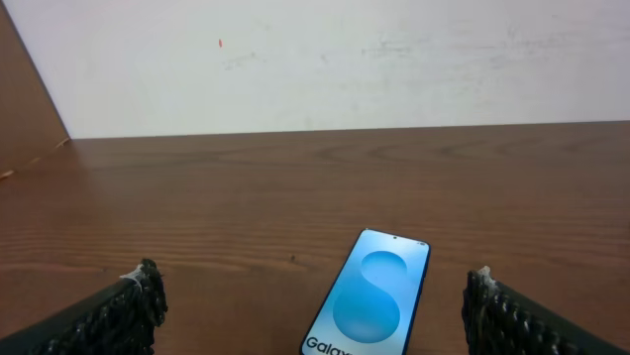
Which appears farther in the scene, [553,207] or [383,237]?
[553,207]

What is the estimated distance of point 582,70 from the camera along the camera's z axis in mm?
549

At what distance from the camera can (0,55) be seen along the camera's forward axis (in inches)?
21.23

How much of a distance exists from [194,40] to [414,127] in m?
0.425

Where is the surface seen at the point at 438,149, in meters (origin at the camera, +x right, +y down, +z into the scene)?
(0.202, -0.046, 0.526)

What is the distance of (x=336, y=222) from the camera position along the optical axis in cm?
38.5

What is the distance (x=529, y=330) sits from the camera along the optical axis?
0.228 ft

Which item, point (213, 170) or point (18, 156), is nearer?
point (213, 170)

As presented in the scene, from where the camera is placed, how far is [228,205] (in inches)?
16.86

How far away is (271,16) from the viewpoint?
530 mm

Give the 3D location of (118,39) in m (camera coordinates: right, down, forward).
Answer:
(-0.345, -0.243, 0.562)

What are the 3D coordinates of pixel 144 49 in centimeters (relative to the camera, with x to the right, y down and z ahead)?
(-30.3, -22.8, 56.8)

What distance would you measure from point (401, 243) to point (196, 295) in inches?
8.21

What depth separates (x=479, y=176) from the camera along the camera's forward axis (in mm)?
449

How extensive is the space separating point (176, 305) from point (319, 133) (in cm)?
40.1

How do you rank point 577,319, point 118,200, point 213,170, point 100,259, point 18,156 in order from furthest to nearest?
1. point 18,156
2. point 213,170
3. point 118,200
4. point 100,259
5. point 577,319

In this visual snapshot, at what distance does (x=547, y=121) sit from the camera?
0.597 metres

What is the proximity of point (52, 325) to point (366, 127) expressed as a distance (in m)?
0.592

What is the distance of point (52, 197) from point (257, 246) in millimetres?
349

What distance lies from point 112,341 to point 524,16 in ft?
2.149

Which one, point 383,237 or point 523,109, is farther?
point 523,109

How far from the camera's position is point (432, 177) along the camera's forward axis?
1.486 ft

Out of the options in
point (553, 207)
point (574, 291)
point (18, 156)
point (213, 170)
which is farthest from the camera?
point (18, 156)
